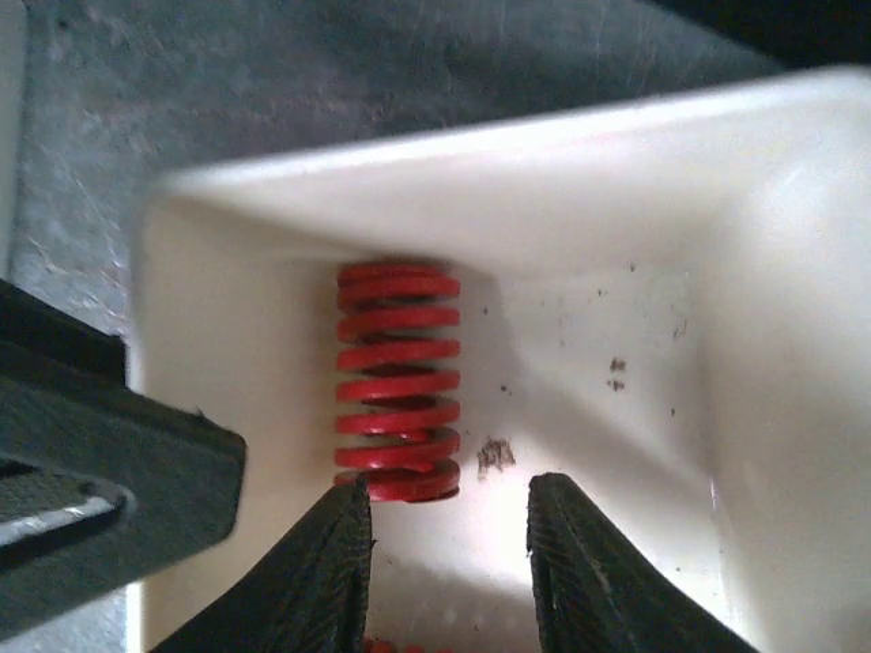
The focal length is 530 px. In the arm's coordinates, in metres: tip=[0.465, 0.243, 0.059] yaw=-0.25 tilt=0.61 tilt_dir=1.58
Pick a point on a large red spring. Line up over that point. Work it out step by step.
Large red spring: at (398, 381)
Where the gripper would land: (461, 478)
Offset right in the picture ≈ -0.013 m
Offset up in the picture ≈ 0.022 m
Picture right, in the arm's axes = (cos(yaw), sin(yaw)) = (cos(-0.25), sin(-0.25)) = (0.969, -0.247)
Picture up, in the arm's axes = (-sin(yaw), cos(yaw)) = (0.247, 0.969)
Move = offset right × picture right + offset up × picture up = -0.013 × (0.969, -0.247) + 0.022 × (0.247, 0.969) = (-0.007, 0.025) m
Target = tip + move = (0.465, 0.243) + (-0.007, 0.025) = (0.458, 0.268) m
Distance to move = √((-0.007)² + 0.025²) = 0.026 m
Lined up to begin with (within 0.02 m)? 0.026 ≥ 0.02, so no
